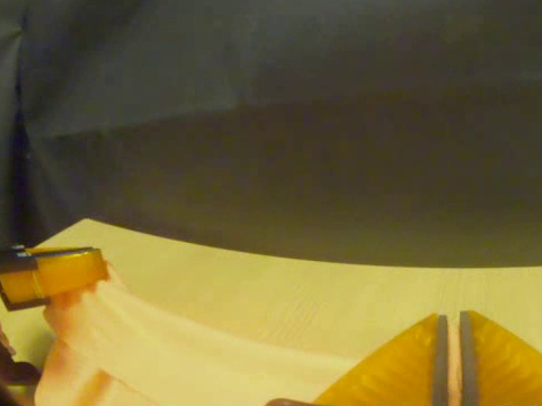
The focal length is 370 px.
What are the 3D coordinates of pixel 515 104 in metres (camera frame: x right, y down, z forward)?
(0.172, -0.082, 0.206)

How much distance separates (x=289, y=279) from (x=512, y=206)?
9.21 inches

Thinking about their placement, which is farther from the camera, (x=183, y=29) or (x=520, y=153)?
(x=183, y=29)

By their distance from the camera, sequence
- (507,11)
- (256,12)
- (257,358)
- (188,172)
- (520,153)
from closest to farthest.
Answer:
1. (507,11)
2. (520,153)
3. (257,358)
4. (256,12)
5. (188,172)

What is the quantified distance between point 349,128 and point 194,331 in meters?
0.255

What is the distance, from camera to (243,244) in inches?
17.41

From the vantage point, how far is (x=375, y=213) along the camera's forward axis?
1.051 feet

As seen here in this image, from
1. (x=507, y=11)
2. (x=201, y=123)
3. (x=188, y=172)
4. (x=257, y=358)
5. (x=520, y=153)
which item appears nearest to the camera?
(x=507, y=11)

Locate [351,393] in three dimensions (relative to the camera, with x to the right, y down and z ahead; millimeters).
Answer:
(15, 61, 89)

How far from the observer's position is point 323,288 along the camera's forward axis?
0.342 meters

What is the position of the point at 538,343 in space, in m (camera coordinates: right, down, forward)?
(0.169, 0.124, 0.186)

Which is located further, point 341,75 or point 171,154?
point 171,154

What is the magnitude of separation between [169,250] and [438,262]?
0.353m

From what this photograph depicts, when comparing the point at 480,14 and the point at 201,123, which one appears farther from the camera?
the point at 201,123

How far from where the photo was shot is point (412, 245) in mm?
318

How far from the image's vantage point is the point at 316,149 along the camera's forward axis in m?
0.320

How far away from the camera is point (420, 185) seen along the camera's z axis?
282mm

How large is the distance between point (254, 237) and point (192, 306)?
4.78 inches

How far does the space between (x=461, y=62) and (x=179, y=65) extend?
30.4 centimetres

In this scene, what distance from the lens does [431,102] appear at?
24.3 cm

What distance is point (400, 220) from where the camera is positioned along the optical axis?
0.310m

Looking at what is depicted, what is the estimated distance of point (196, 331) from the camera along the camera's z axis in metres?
0.321

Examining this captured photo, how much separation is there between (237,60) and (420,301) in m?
0.301
